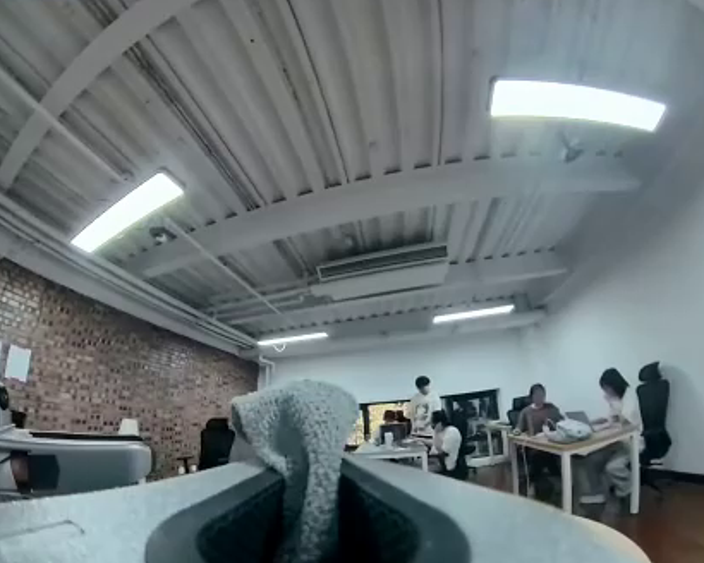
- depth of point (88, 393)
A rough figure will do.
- It's about 172 cm away.
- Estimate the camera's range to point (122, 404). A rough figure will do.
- Approximately 209 cm.
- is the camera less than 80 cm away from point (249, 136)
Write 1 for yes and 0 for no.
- 0
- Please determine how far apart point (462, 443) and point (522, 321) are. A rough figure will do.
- Best guess: 269 cm.
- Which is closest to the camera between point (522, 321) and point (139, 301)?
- It looks like point (139, 301) is nearer.
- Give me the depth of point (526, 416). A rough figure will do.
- It's 252 cm away.
